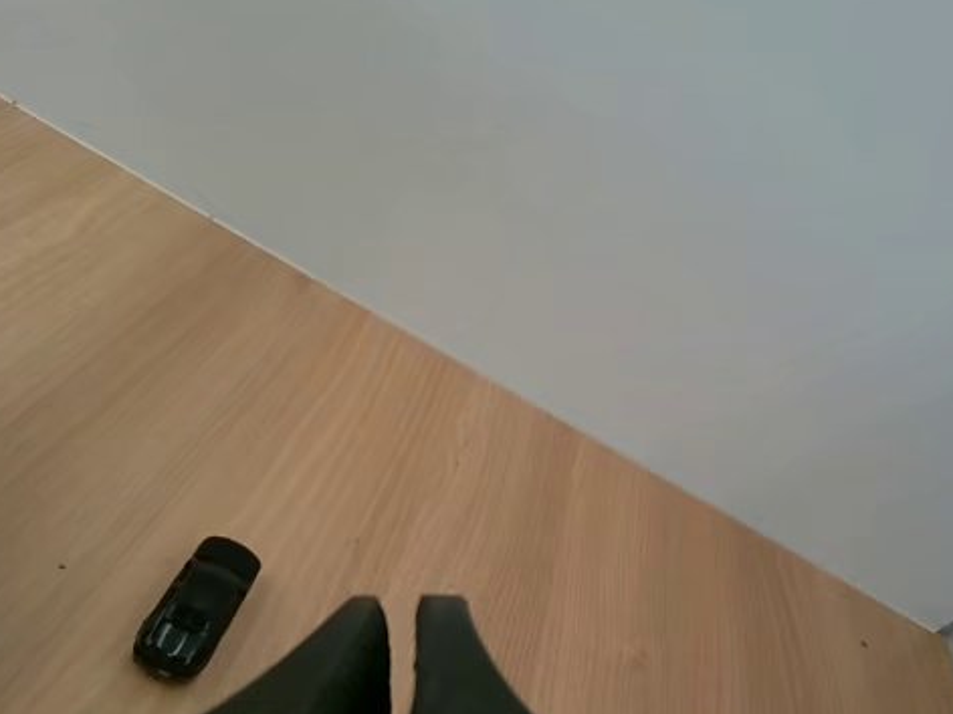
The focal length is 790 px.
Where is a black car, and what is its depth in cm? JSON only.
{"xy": [176, 640], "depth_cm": 28.6}
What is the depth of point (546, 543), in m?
0.449
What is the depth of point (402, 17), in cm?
41.1
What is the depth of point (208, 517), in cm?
35.1
